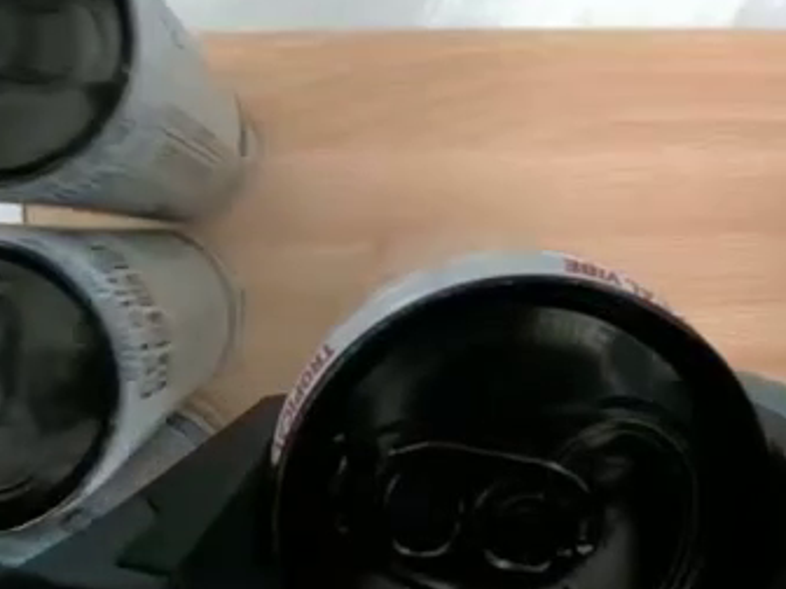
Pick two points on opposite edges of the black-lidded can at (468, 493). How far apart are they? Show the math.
True span: about 5.1 cm
Opposite edges: (277, 493), (770, 493)
Span in pixels = 770 - 277 = 493 px
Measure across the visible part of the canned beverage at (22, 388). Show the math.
True span: about 5.2 cm
Opposite edges: (22, 227), (22, 524)
Span in pixels = 524 - 227 = 297 px
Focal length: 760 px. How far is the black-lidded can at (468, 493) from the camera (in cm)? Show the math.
Depth = focal length * true span / span in pixels = 760 * 5.1 / 493 = 7.9 cm
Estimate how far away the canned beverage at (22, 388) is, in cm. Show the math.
Depth = focal length * true span / span in pixels = 760 * 5.2 / 297 = 13.3 cm
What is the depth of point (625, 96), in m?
0.29
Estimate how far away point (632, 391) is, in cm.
8.3
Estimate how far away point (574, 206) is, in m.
0.29
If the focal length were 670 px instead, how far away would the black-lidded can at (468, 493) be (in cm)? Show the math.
Depth = focal length * true span / span in pixels = 670 * 5.1 / 493 = 6.9 cm
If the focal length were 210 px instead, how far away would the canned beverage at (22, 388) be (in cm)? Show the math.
Depth = focal length * true span / span in pixels = 210 * 5.2 / 297 = 3.7 cm
